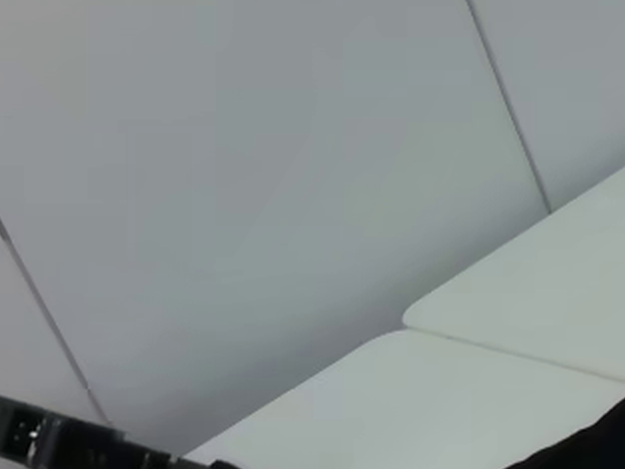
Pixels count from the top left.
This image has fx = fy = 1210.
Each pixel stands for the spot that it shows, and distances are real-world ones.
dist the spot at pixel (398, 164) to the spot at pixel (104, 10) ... 250 millimetres
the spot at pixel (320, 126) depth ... 903 millimetres
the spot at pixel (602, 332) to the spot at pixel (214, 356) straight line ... 299 millimetres
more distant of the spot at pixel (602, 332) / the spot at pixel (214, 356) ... The spot at pixel (214, 356)
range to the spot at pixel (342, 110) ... 908 millimetres
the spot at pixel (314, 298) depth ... 920 millimetres
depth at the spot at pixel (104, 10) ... 831 millimetres
